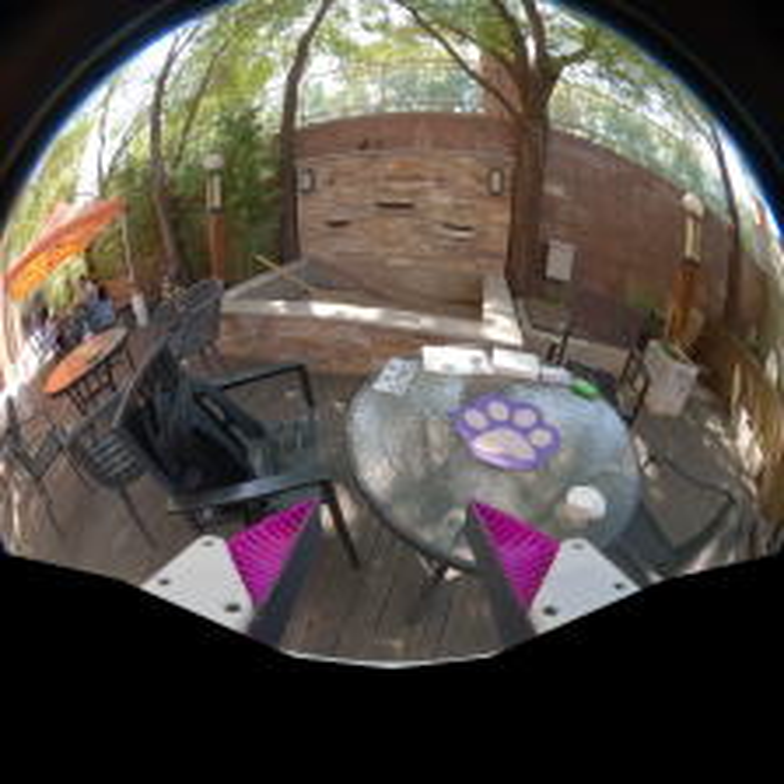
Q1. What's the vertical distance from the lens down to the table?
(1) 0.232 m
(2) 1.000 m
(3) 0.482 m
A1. (3) 0.482 m

